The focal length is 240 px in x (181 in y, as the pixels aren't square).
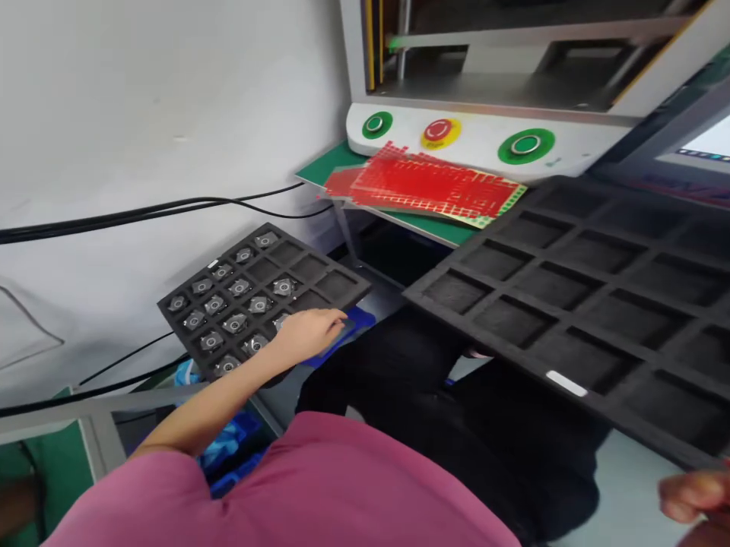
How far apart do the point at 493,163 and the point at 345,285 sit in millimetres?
333

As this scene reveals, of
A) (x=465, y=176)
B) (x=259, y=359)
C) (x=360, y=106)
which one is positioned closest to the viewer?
(x=259, y=359)

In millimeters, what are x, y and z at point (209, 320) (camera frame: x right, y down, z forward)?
(-303, 125, 420)

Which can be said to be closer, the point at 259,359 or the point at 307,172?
the point at 259,359

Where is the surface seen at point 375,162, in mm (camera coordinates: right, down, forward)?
(15, -275, 477)

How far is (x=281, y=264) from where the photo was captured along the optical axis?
0.47 meters

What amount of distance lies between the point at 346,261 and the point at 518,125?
788 mm

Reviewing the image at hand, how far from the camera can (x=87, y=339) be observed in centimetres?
48.6

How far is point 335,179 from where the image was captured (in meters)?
0.50

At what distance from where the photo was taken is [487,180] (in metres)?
0.43

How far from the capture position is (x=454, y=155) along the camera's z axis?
1.460 ft

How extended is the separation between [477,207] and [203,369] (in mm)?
578

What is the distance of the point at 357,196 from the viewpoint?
0.46 meters

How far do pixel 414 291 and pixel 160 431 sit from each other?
37.7 centimetres

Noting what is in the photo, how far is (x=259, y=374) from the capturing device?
0.28 m

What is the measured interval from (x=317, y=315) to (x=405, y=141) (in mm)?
429

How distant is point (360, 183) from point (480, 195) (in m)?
0.19

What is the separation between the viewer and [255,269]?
47.0 centimetres

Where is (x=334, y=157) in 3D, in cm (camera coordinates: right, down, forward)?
(-6.9, -34.2, 54.1)

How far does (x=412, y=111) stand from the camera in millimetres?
450

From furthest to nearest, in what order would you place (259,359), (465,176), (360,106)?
(360,106) → (465,176) → (259,359)

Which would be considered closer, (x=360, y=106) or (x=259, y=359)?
(x=259, y=359)
